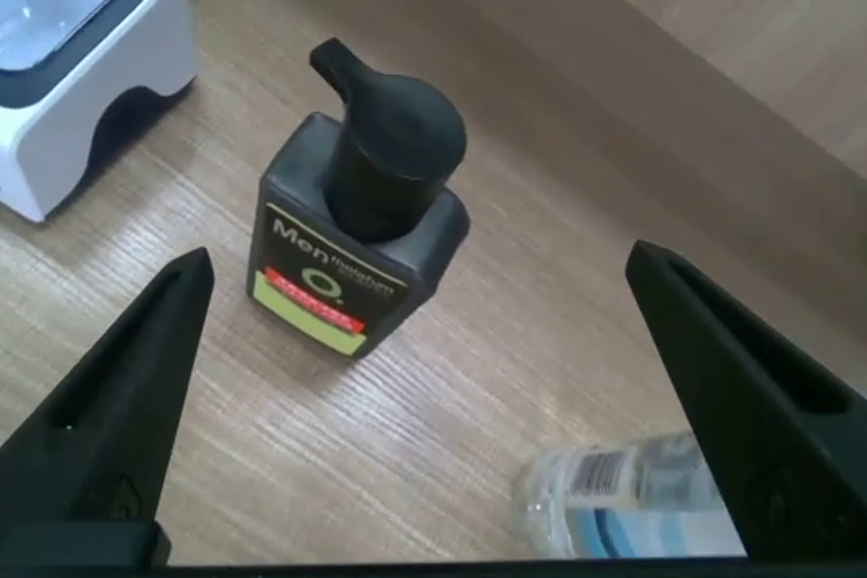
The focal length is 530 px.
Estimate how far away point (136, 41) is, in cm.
21.8
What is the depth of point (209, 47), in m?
0.286
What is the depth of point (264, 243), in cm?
18.8
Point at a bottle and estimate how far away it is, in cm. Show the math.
Location: (315, 251)
Opposite edges: (271, 163), (452, 251)
Apparent size = √((452 − 271)² + (251 − 163)²) = 201 px
True size ≈ 6.1 cm
Depth = focal length × true size / apparent size = 530 × 6.1 / 201 = 16.1 cm
